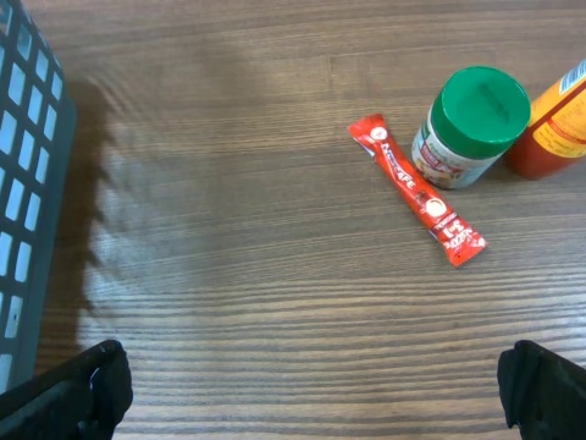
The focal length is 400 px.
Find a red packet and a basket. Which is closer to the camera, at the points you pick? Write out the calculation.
Red packet: at (462, 242), depth ~ 32.4 cm
Basket: at (0, 104), depth ~ 24.1 cm
Depths: 24.1 < 32.4
Answer: basket
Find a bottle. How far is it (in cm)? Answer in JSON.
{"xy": [584, 108], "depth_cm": 27.8}
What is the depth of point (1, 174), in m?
0.242
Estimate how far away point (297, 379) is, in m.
0.300
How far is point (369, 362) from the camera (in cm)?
30.5
